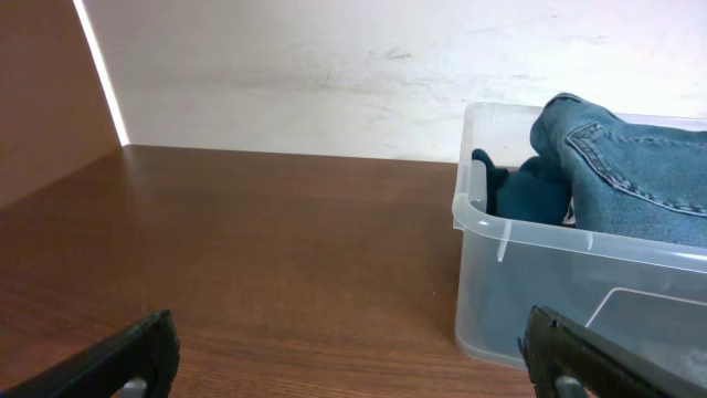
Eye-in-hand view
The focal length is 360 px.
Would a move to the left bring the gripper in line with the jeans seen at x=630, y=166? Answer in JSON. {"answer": false}
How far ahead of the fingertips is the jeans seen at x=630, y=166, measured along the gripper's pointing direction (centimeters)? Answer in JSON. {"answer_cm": 18}
